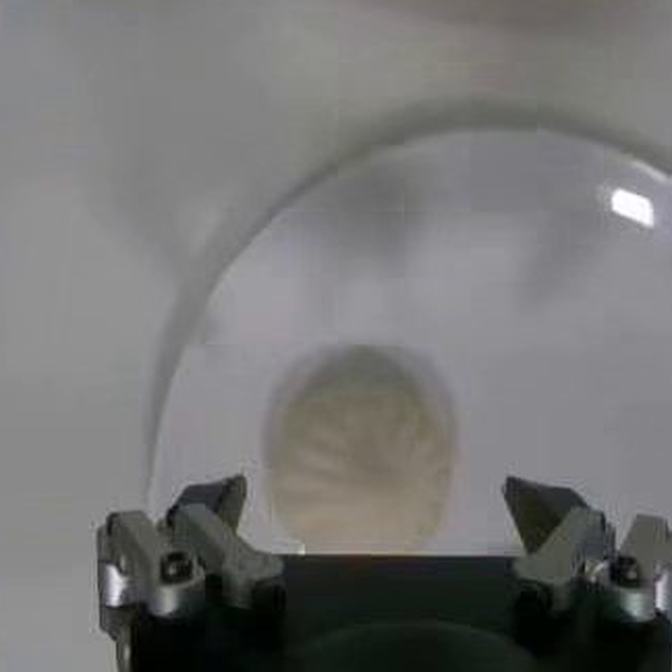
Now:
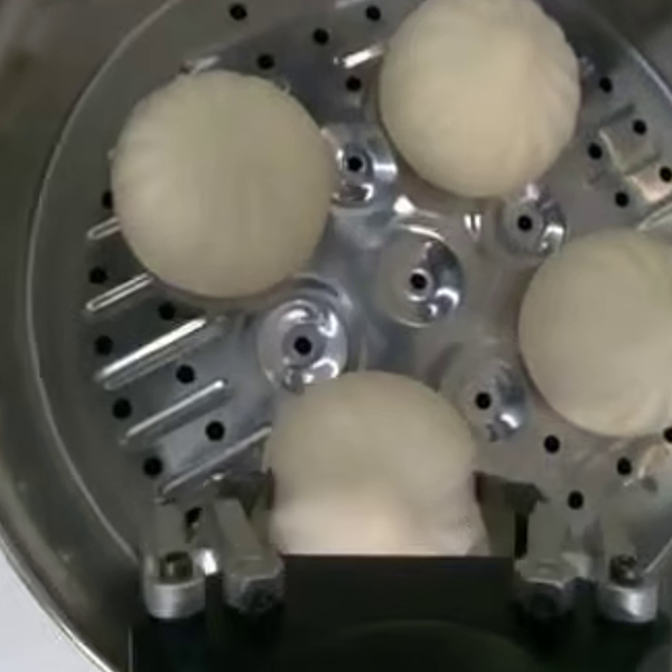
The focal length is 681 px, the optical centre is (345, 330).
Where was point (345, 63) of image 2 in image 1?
out of view
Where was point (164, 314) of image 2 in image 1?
out of view
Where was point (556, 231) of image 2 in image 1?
out of view
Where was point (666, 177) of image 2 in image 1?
out of view
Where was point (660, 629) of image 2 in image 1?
on the gripper
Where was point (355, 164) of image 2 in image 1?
out of view
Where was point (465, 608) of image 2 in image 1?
on the gripper
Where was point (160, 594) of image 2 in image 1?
on the gripper
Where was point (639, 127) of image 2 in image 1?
out of view
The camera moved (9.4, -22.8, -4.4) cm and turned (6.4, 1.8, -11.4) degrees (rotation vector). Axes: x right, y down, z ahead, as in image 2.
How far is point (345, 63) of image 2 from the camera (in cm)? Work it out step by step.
Match in image 1: out of view, so can't triangulate
Estimated depth ≈ 27.0 cm
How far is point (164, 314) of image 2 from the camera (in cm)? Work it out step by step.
Match in image 1: out of view, so can't triangulate
Estimated depth ≈ 25.0 cm
